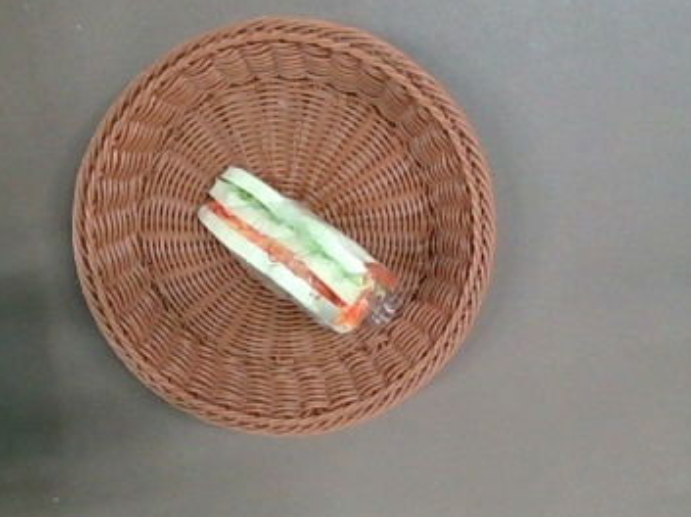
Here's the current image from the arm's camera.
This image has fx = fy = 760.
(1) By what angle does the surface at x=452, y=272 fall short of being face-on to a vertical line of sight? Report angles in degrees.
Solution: 61
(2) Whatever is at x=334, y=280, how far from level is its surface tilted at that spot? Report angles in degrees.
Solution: 39
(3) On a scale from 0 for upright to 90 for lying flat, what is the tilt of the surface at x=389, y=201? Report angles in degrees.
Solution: 87
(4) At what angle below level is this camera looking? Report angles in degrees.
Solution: 77
